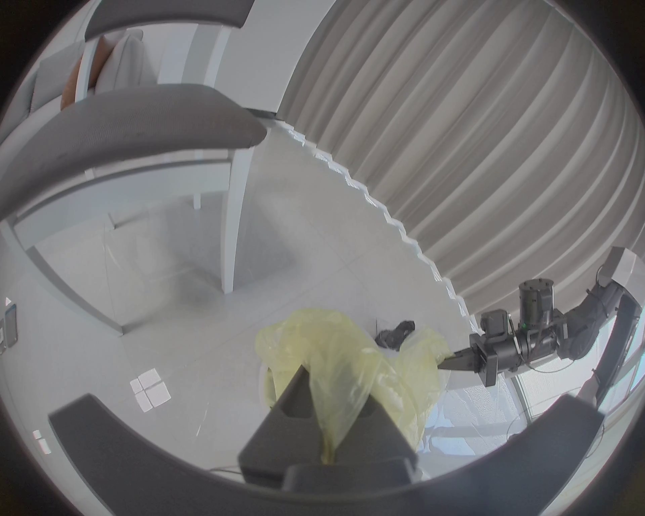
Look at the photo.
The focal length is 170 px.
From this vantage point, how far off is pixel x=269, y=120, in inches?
About 61.0 in.

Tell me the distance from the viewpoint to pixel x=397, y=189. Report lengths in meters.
Pixel x=397, y=189 sits about 1.204 m away.

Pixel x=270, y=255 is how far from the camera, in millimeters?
Its depth is about 620 mm.

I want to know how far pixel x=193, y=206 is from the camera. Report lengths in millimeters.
Somewhere near 574 mm.

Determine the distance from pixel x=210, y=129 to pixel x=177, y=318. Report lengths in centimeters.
Just about 46.3 cm.

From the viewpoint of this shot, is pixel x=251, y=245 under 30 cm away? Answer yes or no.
No.

